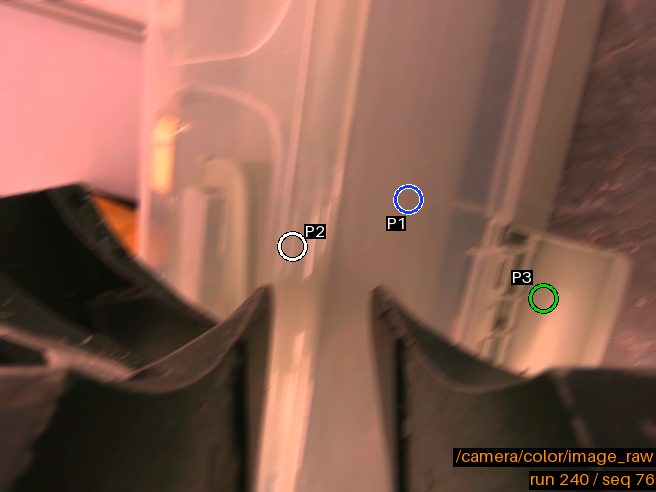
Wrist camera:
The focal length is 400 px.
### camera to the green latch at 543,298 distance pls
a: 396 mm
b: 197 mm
b

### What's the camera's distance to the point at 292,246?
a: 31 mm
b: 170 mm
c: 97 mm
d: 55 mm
b

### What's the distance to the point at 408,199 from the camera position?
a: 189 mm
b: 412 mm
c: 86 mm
a

